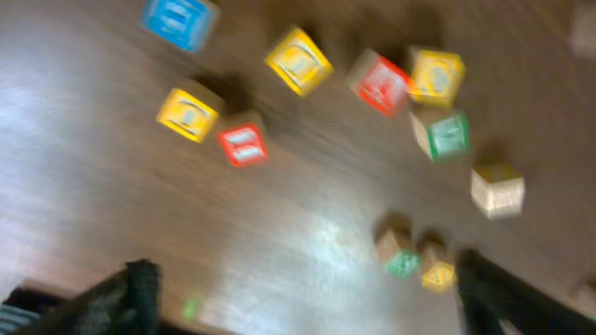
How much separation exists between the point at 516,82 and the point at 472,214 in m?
0.138

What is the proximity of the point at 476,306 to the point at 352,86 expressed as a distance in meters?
0.181

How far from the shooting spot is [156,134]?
0.253 m

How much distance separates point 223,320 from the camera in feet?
1.278

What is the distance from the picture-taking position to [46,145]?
9.96 inches

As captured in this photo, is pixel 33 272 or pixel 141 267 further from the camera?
pixel 33 272

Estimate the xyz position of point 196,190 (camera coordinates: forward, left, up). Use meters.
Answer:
(0.284, 0.096, -0.021)

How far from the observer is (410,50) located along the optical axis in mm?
223

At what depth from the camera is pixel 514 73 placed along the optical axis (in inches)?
9.49

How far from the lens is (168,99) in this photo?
238 mm

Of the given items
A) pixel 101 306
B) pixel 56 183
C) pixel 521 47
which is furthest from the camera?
pixel 56 183

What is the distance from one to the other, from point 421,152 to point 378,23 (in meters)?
0.119

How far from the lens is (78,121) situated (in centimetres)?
24.4

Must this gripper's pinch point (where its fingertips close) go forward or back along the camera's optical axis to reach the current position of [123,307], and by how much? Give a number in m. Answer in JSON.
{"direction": "back", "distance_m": 0.017}

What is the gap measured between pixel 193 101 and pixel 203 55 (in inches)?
1.56

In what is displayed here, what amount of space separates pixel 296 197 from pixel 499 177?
186mm

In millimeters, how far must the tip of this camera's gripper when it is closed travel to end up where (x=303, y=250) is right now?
242

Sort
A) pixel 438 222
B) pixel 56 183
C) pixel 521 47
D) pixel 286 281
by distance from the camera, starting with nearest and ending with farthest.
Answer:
pixel 521 47 → pixel 56 183 → pixel 438 222 → pixel 286 281

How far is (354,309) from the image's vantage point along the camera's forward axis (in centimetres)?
38.8

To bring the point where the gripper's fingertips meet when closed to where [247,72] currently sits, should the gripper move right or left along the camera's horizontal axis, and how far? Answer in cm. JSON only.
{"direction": "left", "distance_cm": 3.8}

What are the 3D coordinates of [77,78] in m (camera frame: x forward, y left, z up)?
(0.227, 0.168, 0.068)

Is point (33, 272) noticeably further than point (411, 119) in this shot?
Yes

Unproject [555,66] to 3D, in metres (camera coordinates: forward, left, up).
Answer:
(0.239, -0.205, 0.081)

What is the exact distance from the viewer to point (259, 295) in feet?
1.201

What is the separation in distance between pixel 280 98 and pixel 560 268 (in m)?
0.398

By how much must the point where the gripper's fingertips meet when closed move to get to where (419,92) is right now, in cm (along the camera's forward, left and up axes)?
(12.0, -8.7, 8.8)

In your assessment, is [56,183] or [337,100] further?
[56,183]
